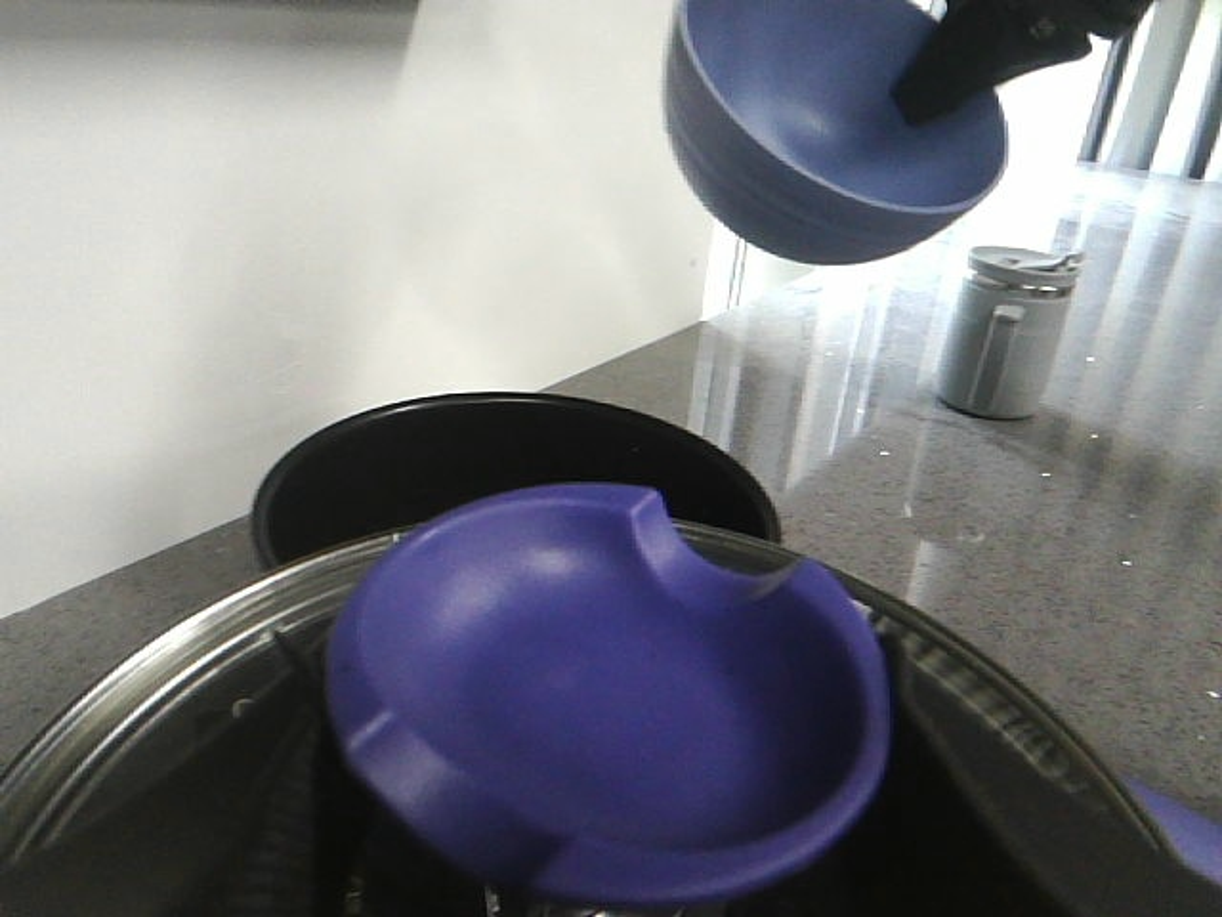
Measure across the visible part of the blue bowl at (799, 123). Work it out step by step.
Physical size ~ 14.1 cm
Opposite edges: (669, 131), (1005, 131)
Size in the image = 1005 - 669 = 336 px
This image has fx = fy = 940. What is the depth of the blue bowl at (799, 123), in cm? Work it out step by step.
Distance from the camera = focal length * physical size / size in the image = 940 * 14.1 / 336 = 39.4 cm
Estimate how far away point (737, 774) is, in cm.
10.5
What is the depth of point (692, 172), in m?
0.38
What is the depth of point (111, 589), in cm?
47.5
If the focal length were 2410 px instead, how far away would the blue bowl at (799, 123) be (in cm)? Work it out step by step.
Distance from the camera = focal length * physical size / size in the image = 2410 * 14.1 / 336 = 101.1 cm
